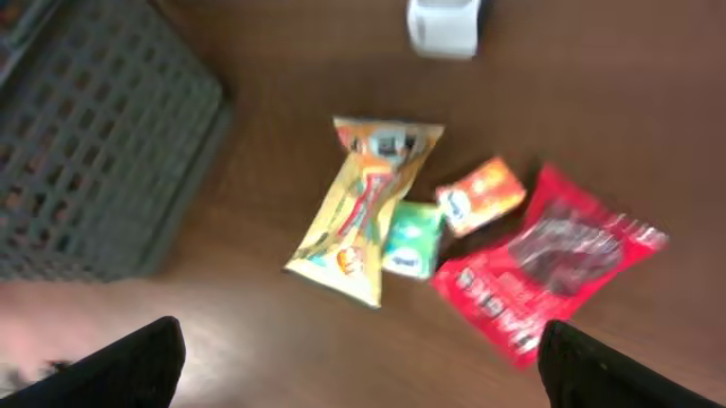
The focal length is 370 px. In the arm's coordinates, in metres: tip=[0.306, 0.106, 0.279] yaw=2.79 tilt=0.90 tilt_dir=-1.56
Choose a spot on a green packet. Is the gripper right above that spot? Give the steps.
Green packet: at (412, 244)
Spot straight below the gripper: (486, 350)
Gap right in the image: about -0.058 m
Gap up in the image: about 0.101 m
Image right, in the arm's axes = (cos(yaw), sin(yaw)) = (cos(2.79), sin(2.79)) = (-0.939, 0.344)
Image up, in the arm's axes = (-sin(yaw), cos(yaw)) = (-0.344, -0.939)
Move = gap right * image right + gap up * image up = -0.058 * (-0.939, 0.344) + 0.101 * (-0.344, -0.939) = (0.020, -0.115) m
New position = tip + move = (0.306, 0.106) + (0.020, -0.115) = (0.326, -0.009) m
Length of the move = sqrt(0.020^2 + (-0.115)^2) = 0.117 m
Lined up (within 0.02 m)? 0.117 >= 0.02, so no
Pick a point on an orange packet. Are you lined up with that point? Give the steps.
Orange packet: at (474, 200)
Spot straight below the gripper: (486, 350)
Gap right in the image: about 0.008 m, ignoring height (the point only appears left of the landing spot because of the viewpoint)
Gap up in the image: about 0.139 m
Image right, in the arm's axes = (cos(yaw), sin(yaw)) = (cos(2.79), sin(2.79)) = (-0.939, 0.344)
Image up, in the arm's axes = (-sin(yaw), cos(yaw)) = (-0.344, -0.939)
Move = gap right * image right + gap up * image up = 0.008 * (-0.939, 0.344) + 0.139 * (-0.344, -0.939) = (-0.055, -0.128) m
New position = tip + move = (0.306, 0.106) + (-0.055, -0.128) = (0.251, -0.022) m
Length of the move = sqrt((-0.055)^2 + (-0.128)^2) = 0.139 m
Lined up (within 0.02 m)? 0.139 >= 0.02, so no
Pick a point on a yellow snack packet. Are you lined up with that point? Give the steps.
Yellow snack packet: at (336, 258)
Spot straight below the gripper: (486, 350)
Gap right in the image: about -0.135 m
Gap up in the image: about 0.088 m
Image right, in the arm's axes = (cos(yaw), sin(yaw)) = (cos(2.79), sin(2.79)) = (-0.939, 0.344)
Image up, in the arm's axes = (-sin(yaw), cos(yaw)) = (-0.344, -0.939)
Move = gap right * image right + gap up * image up = -0.135 * (-0.939, 0.344) + 0.088 * (-0.344, -0.939) = (0.096, -0.129) m
New position = tip + move = (0.306, 0.106) + (0.096, -0.129) = (0.402, -0.023) m
Length of the move = sqrt(0.096^2 + (-0.129)^2) = 0.161 m
Lined up (within 0.02 m)? 0.161 >= 0.02, so no
